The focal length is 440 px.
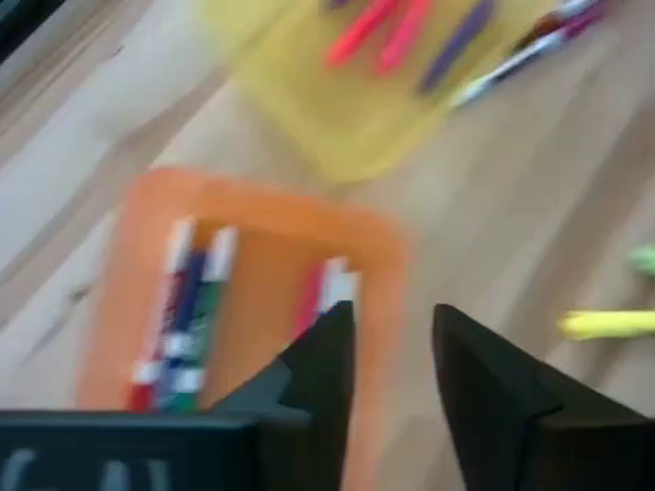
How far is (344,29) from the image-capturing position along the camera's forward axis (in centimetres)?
27.1

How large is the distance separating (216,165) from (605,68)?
0.271m

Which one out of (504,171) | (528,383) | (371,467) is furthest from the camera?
(504,171)

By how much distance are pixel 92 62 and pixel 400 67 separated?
177 mm

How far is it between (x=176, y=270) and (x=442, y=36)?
0.216 meters

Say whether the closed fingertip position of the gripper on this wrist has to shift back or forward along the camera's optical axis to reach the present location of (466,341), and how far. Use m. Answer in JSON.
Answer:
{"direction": "back", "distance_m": 0.027}

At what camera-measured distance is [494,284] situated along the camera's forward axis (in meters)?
0.271

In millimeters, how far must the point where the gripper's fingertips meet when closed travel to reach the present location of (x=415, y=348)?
163

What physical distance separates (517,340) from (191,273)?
0.656 ft

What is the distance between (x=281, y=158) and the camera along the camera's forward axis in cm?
26.2

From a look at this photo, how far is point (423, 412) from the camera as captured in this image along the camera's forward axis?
25.9 cm

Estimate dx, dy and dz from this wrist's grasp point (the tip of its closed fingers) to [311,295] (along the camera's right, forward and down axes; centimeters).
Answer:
(-2.7, 14.6, 0.8)

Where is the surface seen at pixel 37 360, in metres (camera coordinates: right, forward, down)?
(-0.149, 0.238, 0.060)

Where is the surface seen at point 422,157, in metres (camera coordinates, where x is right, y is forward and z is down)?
(0.060, 0.273, -0.055)

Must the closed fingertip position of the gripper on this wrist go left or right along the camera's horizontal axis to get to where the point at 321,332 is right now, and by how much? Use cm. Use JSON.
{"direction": "left", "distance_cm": 2.0}

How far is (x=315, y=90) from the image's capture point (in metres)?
0.267

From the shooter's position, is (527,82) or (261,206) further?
(527,82)

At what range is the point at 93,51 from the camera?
25.5 centimetres

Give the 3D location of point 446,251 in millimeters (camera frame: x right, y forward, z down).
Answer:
(74, 270, 4)

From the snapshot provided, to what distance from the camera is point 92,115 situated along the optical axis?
0.828 ft

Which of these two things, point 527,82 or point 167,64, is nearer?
point 167,64

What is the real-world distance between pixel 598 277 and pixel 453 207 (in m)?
0.111

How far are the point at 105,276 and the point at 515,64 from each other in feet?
0.904

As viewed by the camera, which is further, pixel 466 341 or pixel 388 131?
pixel 388 131

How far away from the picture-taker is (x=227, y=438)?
0.114 feet

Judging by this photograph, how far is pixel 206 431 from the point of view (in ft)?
0.114

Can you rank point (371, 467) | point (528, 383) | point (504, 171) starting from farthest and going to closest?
point (504, 171)
point (371, 467)
point (528, 383)
